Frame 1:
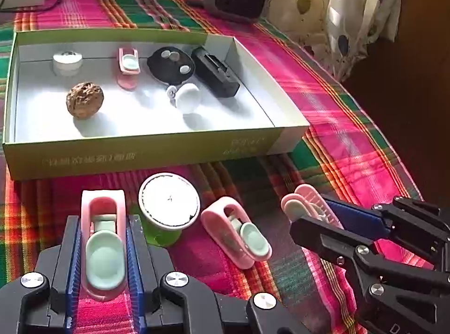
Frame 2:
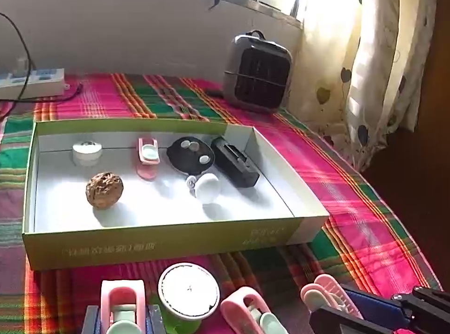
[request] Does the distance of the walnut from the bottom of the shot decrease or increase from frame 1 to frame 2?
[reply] decrease
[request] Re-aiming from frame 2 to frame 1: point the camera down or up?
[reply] down
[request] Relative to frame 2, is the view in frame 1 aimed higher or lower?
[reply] lower
